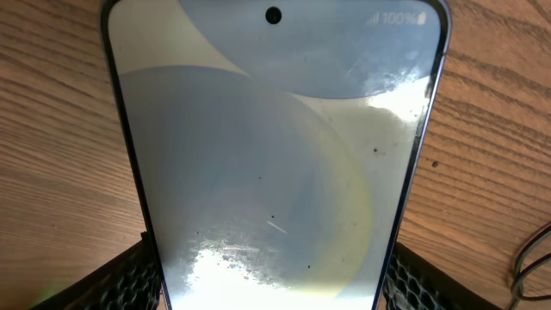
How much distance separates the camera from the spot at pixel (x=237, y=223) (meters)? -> Around 0.081 meters.
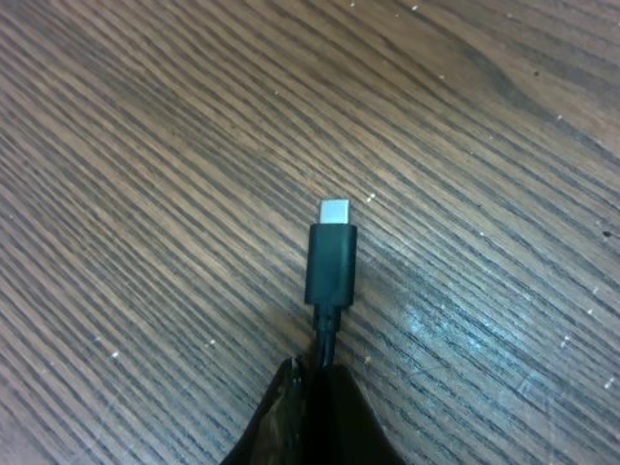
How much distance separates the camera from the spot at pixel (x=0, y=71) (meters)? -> Around 0.136 meters.
